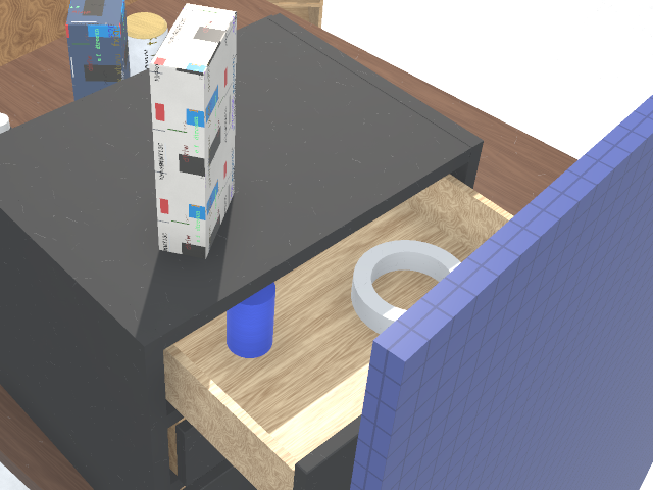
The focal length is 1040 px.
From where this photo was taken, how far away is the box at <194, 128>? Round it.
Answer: 76cm
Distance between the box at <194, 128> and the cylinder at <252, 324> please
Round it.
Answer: 19cm
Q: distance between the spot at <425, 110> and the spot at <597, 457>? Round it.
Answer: 46cm
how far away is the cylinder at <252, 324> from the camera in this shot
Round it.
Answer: 87cm
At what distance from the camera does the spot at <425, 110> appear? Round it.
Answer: 102cm
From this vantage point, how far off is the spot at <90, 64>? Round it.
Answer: 133cm
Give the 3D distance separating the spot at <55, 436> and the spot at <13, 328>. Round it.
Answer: 13cm
